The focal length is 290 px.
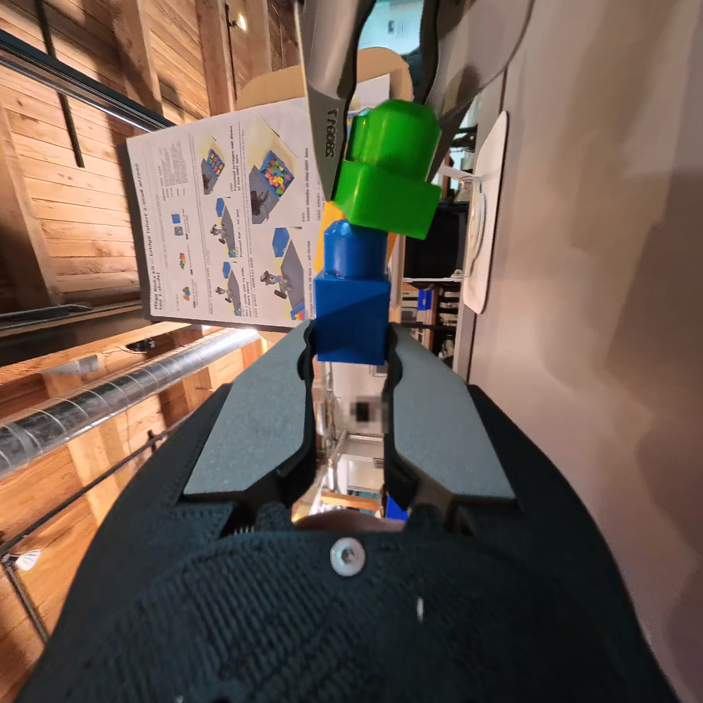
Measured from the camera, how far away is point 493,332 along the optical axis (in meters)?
0.327

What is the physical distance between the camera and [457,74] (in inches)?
4.30

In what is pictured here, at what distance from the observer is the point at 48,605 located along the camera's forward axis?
2.243m

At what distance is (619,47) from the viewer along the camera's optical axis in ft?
0.460

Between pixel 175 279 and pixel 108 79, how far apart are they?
3.501m

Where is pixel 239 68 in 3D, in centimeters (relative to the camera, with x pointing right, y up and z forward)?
(-148.9, 375.4, 391.4)

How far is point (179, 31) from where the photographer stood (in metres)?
3.195

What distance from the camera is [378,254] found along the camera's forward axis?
4.58 inches

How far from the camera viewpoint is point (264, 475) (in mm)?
66

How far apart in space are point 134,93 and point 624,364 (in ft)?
13.308

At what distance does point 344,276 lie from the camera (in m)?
0.118

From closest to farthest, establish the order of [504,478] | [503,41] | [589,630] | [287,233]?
[589,630]
[504,478]
[503,41]
[287,233]

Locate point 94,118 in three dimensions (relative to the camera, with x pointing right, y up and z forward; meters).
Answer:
(-2.140, 1.939, 2.457)

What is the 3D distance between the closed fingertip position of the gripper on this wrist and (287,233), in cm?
30.3

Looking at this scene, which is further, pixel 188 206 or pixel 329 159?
pixel 188 206

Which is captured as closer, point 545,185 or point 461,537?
point 461,537

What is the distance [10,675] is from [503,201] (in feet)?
12.723

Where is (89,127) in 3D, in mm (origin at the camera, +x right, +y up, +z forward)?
(-2149, 1840, 2423)

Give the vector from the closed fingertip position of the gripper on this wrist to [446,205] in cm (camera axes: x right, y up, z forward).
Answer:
(60.3, 91.1, 171.8)

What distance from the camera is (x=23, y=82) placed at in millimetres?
2007

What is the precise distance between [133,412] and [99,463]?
0.590m

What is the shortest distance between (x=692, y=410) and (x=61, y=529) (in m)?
3.538

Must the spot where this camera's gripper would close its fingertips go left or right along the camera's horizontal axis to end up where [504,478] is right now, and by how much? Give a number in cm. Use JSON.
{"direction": "right", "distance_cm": 3.5}

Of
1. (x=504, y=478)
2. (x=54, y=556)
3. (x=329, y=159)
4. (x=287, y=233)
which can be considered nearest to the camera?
(x=504, y=478)

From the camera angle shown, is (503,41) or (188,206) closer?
(503,41)

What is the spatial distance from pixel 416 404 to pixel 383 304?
4.8cm

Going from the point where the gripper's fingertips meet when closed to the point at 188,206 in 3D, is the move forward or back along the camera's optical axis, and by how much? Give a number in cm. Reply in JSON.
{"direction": "forward", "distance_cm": 30.3}
